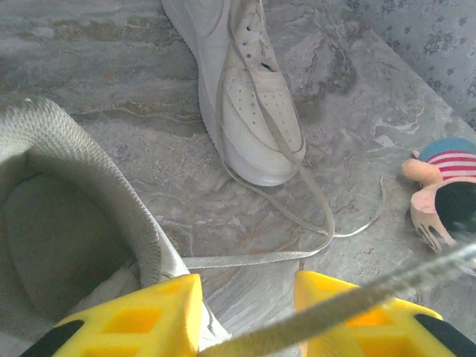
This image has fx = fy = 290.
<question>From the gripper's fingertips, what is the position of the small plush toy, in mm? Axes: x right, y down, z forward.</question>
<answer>[197, -8, 190]</answer>
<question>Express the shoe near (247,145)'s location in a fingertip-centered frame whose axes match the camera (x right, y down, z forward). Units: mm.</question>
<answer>[3, -63, 151]</answer>
